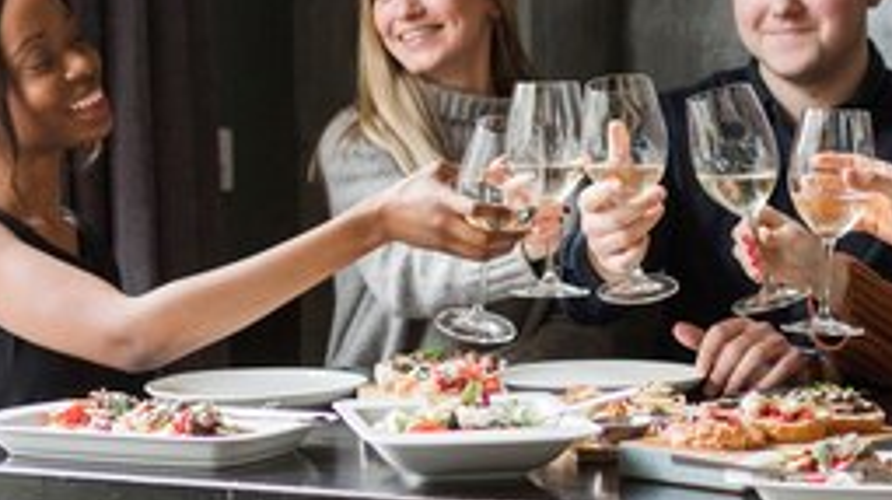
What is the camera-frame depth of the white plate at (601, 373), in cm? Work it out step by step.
Edges: (503, 376), (700, 373)
True size across the line of sight ≈ 20.1 cm
Size in pixels = sqrt((700 - 503)^2 + (376 - 373)^2) = 197 px
Focal length ≈ 2720 px
Distance = focal length * true size / size in pixels = 2720 * 20.1 / 197 = 277.5 cm
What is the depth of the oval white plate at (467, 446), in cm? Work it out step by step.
Edges: (356, 438), (599, 430)
True size across the line of sight ≈ 20.0 cm
Size in pixels = sqrt((599 - 356)^2 + (438 - 430)^2) = 243 px
Distance = focal length * true size / size in pixels = 2720 * 20.0 / 243 = 223.9 cm
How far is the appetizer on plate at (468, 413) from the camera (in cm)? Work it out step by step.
Edges: (378, 418), (560, 410)
True size across the line of sight ≈ 15.6 cm
Size in pixels = sqrt((560 - 378)^2 + (418 - 410)^2) = 182 px
Distance = focal length * true size / size in pixels = 2720 * 15.6 / 182 = 233.1 cm
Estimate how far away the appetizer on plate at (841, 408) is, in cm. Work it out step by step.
Edges: (783, 398), (874, 399)
True size across the line of sight ≈ 8.2 cm
Size in pixels = sqrt((874 - 783)^2 + (399 - 398)^2) = 91 px
Distance = focal length * true size / size in pixels = 2720 * 8.2 / 91 = 245.1 cm
